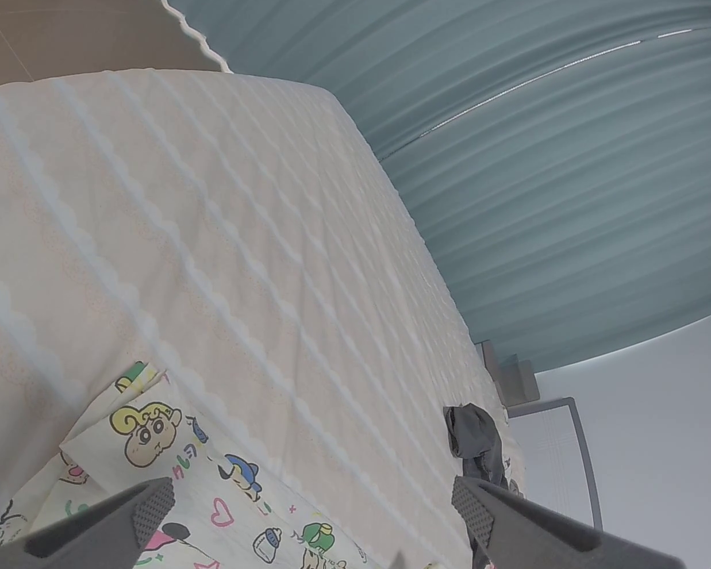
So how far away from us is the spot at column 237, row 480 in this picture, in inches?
7.2 in
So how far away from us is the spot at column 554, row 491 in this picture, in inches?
44.9 in
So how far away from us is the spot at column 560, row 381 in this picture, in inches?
67.9 in
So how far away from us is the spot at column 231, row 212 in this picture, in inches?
13.2 in
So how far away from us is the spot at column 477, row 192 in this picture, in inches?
56.6 in
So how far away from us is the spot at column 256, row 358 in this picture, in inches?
10.9 in
